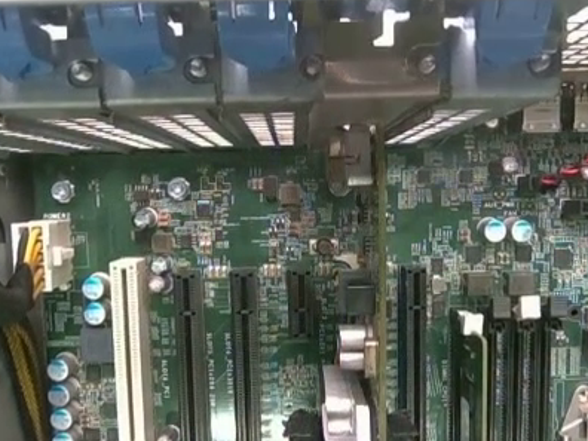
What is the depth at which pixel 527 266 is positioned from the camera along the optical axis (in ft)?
0.705

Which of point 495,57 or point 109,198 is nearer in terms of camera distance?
point 495,57

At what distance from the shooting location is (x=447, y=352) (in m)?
0.216

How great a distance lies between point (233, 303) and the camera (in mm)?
214

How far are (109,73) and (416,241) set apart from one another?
5.47 inches

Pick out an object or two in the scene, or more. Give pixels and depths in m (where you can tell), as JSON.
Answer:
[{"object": "green motherboard", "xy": [556, 251], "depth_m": 0.214}, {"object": "gpu", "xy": [345, 437]}]

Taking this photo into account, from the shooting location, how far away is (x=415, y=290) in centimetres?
21.0

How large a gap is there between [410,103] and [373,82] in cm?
1.2

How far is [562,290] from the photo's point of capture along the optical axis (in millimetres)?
216

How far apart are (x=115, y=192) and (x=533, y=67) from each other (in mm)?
155

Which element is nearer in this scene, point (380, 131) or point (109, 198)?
point (380, 131)

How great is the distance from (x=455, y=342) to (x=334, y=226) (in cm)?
6.1

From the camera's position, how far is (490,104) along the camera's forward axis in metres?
0.114

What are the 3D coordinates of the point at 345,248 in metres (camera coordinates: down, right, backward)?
(0.010, 0.019, -0.215)

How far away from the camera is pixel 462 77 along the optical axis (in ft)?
0.347

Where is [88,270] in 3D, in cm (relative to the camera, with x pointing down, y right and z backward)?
(1.9, -7.5, -21.6)

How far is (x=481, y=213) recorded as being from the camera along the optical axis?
214 mm

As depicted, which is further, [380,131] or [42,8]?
[380,131]
